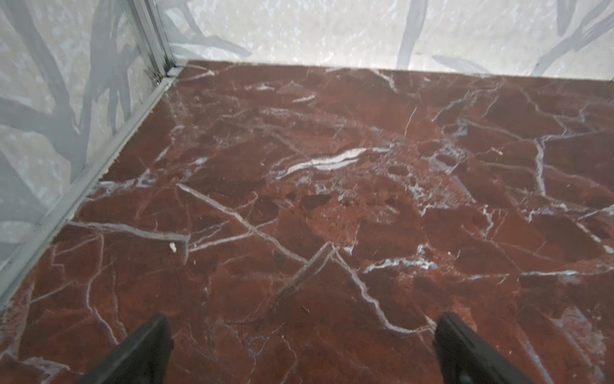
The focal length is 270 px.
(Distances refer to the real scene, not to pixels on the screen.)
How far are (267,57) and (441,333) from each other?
1.417 ft

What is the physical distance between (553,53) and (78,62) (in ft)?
2.098

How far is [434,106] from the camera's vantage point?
1.098 ft

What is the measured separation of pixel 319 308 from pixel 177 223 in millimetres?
133

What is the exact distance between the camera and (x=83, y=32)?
308 mm

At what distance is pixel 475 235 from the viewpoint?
22.5cm

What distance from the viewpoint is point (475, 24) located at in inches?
14.79

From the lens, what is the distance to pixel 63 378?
0.531ft

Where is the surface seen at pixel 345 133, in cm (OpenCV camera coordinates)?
(4.3, -6.2, 30.1)

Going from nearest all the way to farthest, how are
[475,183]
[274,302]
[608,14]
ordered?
[274,302] < [475,183] < [608,14]

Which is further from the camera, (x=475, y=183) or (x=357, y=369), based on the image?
(x=475, y=183)

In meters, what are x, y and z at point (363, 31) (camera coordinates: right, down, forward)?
(0.084, -0.224, 0.391)

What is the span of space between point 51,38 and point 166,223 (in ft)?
0.781

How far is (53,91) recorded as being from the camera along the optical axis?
0.921ft

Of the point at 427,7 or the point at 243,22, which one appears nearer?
the point at 427,7

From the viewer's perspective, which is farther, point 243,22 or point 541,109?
point 243,22

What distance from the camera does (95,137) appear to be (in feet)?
1.119

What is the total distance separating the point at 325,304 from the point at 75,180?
32.2 centimetres

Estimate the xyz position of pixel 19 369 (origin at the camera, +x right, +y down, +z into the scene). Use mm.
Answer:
(-172, 98, 164)

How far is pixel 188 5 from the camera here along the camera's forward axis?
37.9 centimetres

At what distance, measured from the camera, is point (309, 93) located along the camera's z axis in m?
0.350

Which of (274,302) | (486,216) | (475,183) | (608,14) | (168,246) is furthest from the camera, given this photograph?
(608,14)

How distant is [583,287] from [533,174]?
10.7 centimetres
